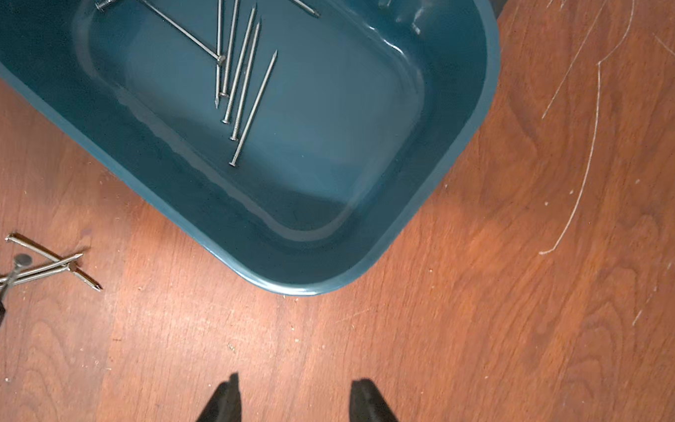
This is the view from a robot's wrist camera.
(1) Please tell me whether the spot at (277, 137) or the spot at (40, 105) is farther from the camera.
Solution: I'd go with the spot at (277, 137).
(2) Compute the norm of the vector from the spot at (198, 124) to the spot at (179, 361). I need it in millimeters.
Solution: Roughly 168mm in a straight line.
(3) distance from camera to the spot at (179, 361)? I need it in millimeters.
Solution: That's 244mm.
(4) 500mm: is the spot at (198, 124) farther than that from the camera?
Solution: no
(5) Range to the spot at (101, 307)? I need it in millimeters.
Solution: About 232mm.
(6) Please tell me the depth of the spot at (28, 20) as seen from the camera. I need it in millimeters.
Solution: Close to 181mm.
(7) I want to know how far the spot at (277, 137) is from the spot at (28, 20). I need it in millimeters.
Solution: Around 161mm.
